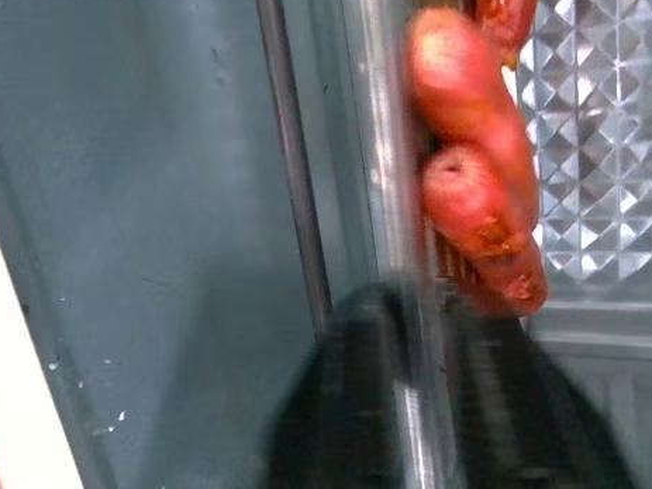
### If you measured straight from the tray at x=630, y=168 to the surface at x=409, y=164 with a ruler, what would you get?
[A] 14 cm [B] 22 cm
[B]

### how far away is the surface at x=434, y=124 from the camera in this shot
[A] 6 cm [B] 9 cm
[B]

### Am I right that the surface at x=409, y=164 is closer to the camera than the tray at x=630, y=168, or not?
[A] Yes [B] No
[A]

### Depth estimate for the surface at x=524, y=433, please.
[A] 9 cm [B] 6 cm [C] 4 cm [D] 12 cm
[B]

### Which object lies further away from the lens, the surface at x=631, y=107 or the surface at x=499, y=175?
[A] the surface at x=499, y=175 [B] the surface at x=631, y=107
[B]

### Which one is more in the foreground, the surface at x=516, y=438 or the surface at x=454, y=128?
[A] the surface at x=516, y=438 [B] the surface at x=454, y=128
[A]

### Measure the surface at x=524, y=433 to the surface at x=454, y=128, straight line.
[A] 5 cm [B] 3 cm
[A]

